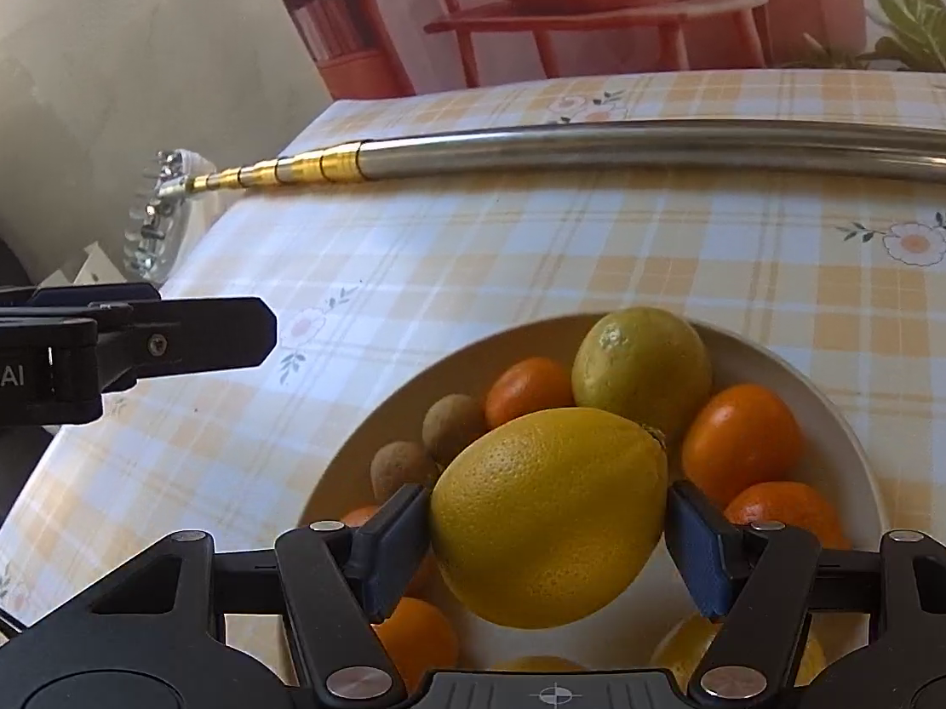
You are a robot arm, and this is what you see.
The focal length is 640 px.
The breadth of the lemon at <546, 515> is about 0.046 m.
